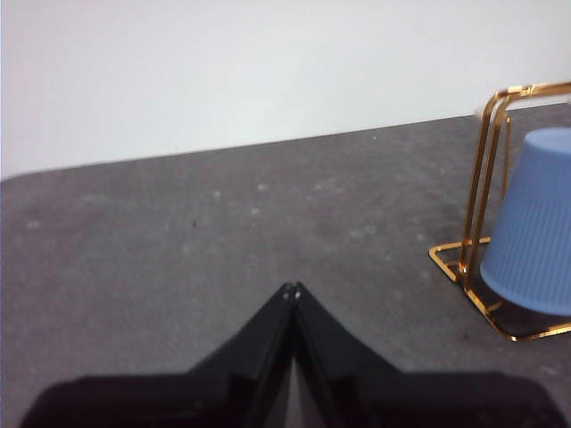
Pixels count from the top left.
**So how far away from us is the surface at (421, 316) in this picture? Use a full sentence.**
The distance between the camera and the surface at (421, 316) comes out to 33.2 cm.

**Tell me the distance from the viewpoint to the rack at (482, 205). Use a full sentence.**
From the look of it, the rack at (482, 205) is 31.4 cm from the camera.

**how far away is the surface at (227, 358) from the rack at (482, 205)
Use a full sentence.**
Going straight from the rack at (482, 205) to the surface at (227, 358) covers 28.3 cm.

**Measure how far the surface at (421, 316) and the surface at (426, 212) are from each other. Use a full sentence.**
From the surface at (421, 316) to the surface at (426, 212) it is 17.4 cm.

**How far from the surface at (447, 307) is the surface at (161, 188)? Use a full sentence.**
Measured point to point, the surface at (161, 188) and the surface at (447, 307) are 42.4 cm apart.

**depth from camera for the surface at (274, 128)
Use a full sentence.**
The scene depth at the surface at (274, 128) is 73.8 cm.

